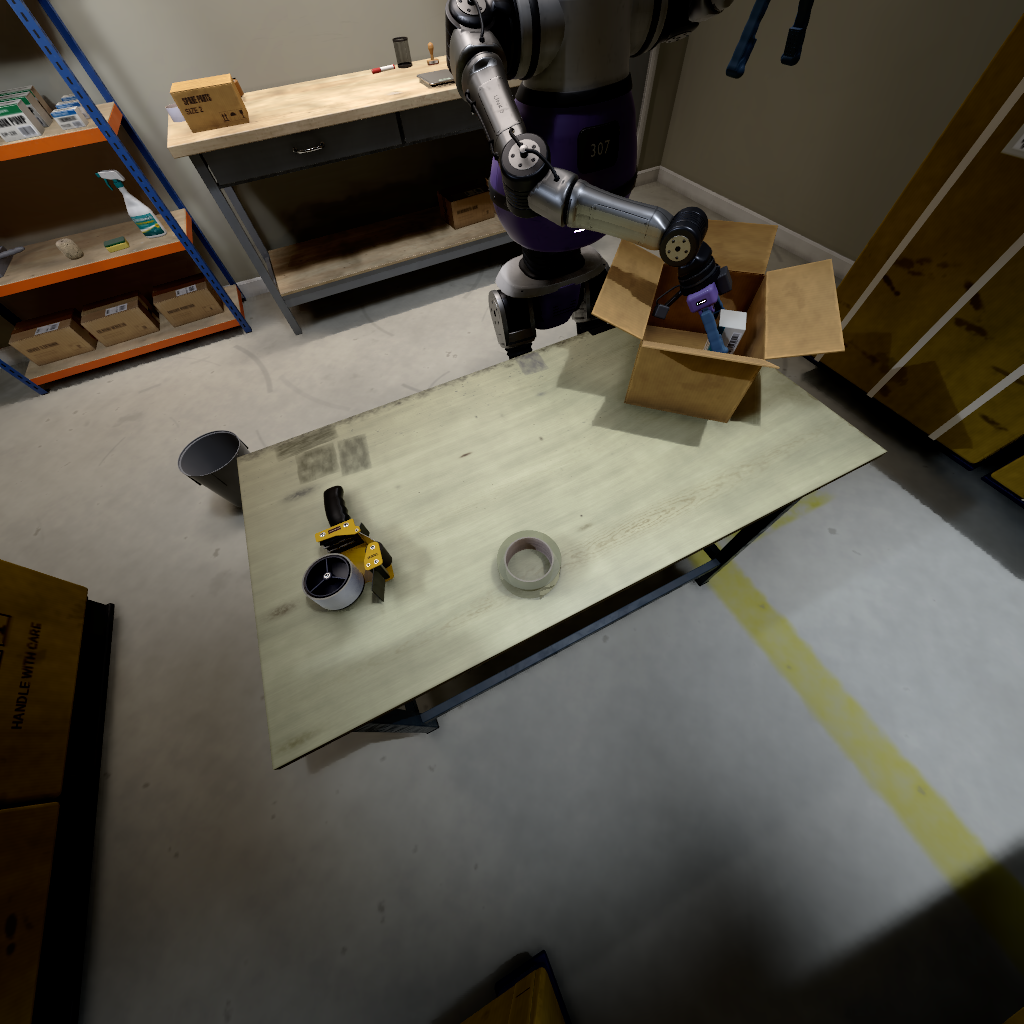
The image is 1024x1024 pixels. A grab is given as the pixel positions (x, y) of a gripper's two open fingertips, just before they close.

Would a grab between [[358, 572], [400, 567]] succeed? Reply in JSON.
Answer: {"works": true}

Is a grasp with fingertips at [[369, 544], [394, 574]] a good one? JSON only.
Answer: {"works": false, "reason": "blocked"}

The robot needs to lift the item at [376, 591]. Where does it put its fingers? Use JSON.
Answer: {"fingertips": [[364, 572], [395, 558]]}

